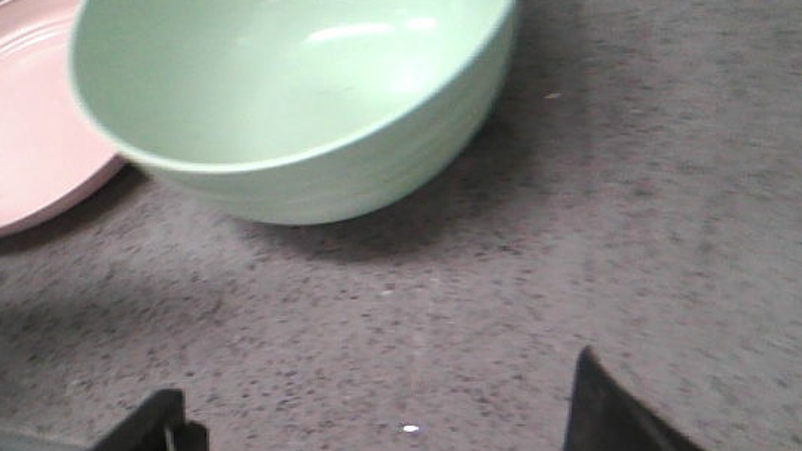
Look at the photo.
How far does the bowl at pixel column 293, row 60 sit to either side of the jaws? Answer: 4.5 cm to the left
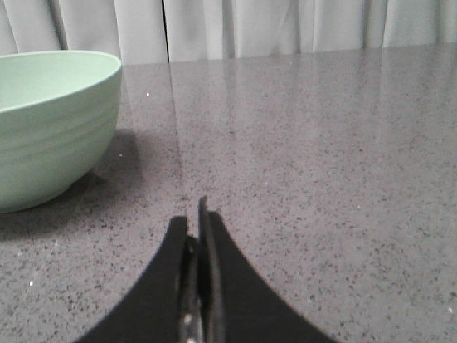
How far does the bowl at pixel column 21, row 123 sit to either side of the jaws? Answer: 10.4 cm to the left
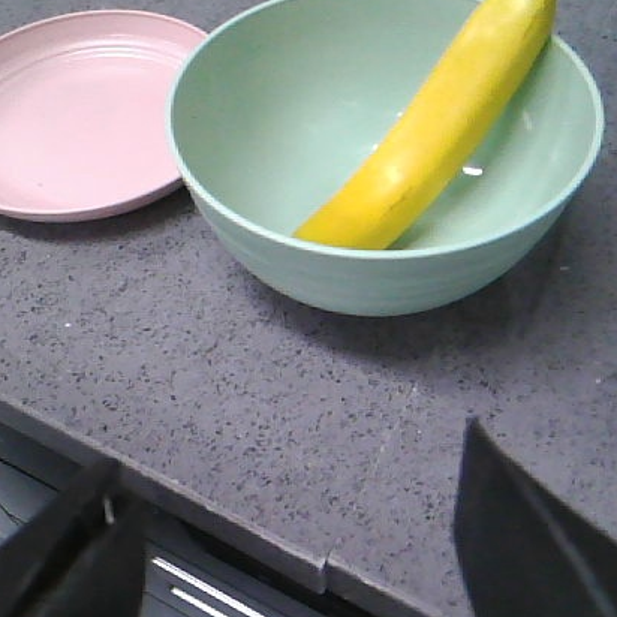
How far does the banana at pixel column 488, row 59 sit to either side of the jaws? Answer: 9.3 cm to the right
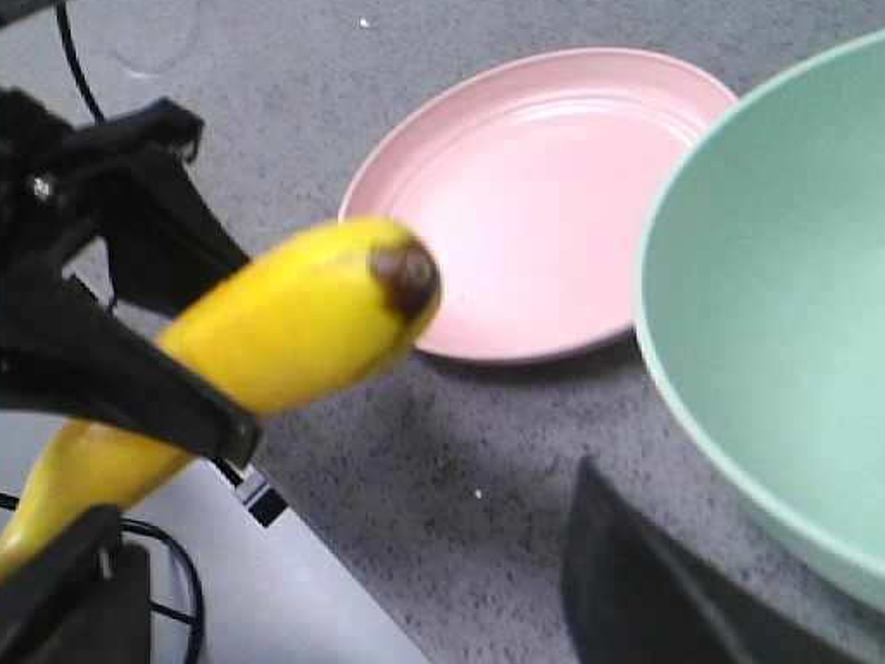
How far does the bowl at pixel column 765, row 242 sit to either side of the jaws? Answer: 14.5 cm to the right
